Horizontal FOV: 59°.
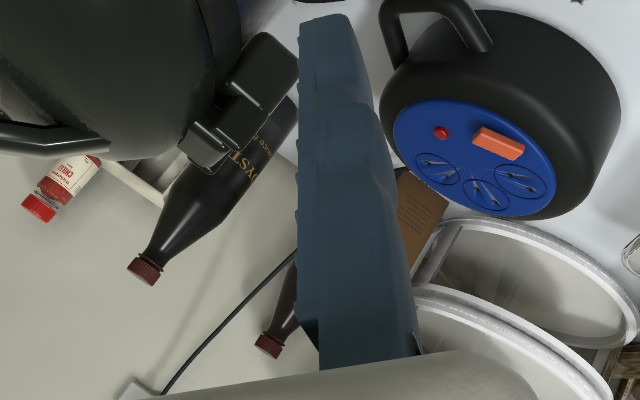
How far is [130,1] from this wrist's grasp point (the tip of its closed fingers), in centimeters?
9.7

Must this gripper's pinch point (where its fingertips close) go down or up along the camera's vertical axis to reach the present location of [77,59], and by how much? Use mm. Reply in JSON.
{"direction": "up", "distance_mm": 20}

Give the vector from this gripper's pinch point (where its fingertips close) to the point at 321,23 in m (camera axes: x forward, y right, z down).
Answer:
(-0.012, 0.003, -0.006)

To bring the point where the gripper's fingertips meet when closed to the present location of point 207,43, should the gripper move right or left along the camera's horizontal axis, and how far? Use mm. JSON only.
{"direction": "left", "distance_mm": 45}

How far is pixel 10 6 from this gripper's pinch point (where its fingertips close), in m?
0.12

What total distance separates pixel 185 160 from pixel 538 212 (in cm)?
50.3

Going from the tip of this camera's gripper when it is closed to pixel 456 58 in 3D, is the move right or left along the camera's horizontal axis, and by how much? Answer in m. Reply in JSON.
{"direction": "right", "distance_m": 0.097}

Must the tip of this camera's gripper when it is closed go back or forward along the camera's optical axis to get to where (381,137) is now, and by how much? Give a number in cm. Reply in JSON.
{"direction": "back", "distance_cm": 3.4}

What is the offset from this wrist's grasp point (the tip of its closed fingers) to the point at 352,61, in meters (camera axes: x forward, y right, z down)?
(-0.022, 0.009, 0.005)

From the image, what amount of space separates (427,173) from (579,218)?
0.18m

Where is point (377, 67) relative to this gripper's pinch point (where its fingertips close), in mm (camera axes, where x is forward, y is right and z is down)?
(410, 58, -95)

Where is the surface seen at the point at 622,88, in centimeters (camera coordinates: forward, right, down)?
(40.5, 21.8, -8.0)

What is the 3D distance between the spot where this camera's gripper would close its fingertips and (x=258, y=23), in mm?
167

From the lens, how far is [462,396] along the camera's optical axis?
2.01 inches

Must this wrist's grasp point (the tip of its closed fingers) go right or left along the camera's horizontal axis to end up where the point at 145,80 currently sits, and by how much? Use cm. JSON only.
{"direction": "left", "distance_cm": 6.7}

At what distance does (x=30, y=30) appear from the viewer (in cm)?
19.9

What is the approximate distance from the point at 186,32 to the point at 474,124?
245 mm

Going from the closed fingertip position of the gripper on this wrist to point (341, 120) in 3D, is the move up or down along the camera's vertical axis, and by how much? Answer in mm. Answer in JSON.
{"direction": "down", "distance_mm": 19}

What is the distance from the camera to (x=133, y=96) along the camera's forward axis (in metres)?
0.23

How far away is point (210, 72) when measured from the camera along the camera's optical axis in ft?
0.82
